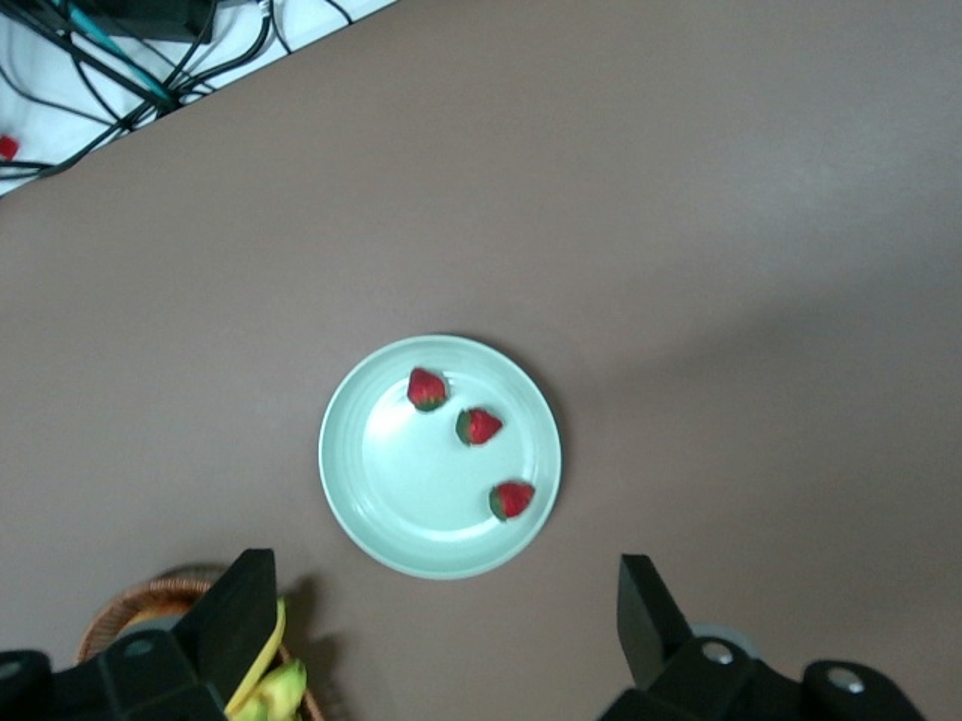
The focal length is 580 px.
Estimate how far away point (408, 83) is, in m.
0.48
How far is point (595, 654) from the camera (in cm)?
49.3
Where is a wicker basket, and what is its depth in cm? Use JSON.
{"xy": [175, 586], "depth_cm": 49.2}
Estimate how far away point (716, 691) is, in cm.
9.4
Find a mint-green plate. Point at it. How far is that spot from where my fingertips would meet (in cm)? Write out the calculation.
Where the fingertips would meet: at (449, 587), depth ≈ 16.4 cm
Mint-green plate: at (406, 487), depth ≈ 49.4 cm
Ahead = object depth - fingertip depth = 49.4 - 16.4 = 33.0 cm
Right of the fingertips ≈ -5.7 cm
Down from the fingertips ≈ 4.0 cm
Straight-line distance = √(ahead² + right² + down²) = √(33.0² + (-5.7)² + 4.0²) = 33.7 cm
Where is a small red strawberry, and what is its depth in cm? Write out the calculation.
Position in the image: (508, 496)
Opposite edges: (490, 508), (532, 487)
Apparent span = √((532 - 490)² + (508 - 487)²) = 47 px
Actual span ≈ 3.8 cm
Depth = focal length × actual span / apparent span = 580 × 3.8 / 47 = 46.9 cm
